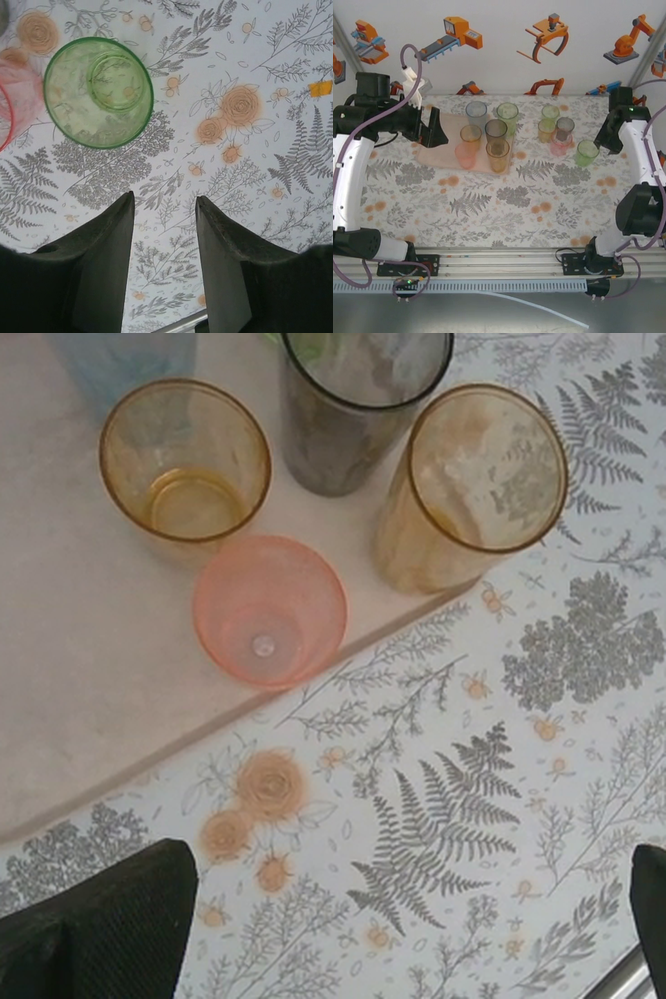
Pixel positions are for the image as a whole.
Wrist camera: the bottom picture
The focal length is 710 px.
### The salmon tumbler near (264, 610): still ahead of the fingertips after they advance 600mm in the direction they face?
no

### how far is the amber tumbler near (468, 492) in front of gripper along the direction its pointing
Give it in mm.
308

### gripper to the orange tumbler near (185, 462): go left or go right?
left

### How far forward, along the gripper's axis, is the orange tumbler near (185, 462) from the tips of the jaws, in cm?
33.7

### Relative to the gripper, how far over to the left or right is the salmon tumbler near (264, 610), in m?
0.092 left

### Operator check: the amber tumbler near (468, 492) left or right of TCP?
right

